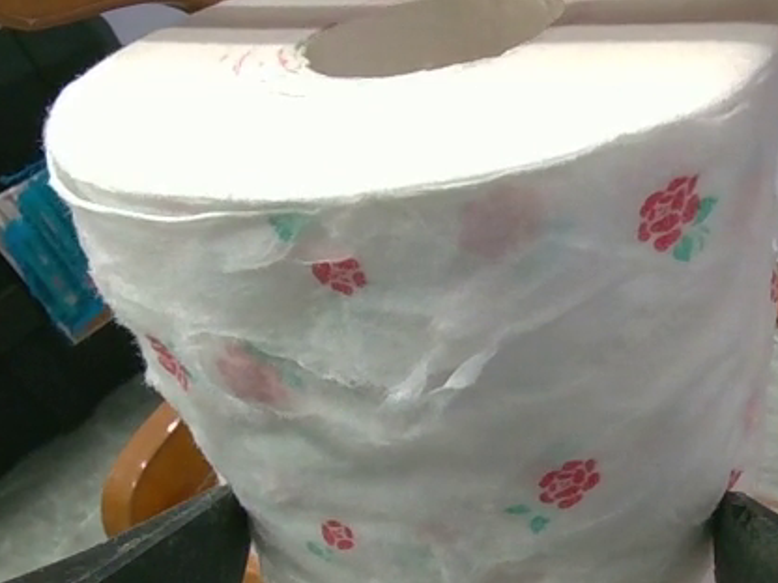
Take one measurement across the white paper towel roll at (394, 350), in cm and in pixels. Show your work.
Actual size ≈ 8.8 cm
Endpoints: (146, 355), (769, 344)
Apparent size = √((769 - 146)² + (355 - 344)²) = 623 px
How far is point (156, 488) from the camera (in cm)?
21.4
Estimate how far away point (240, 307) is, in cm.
9.2
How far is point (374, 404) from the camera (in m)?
0.10
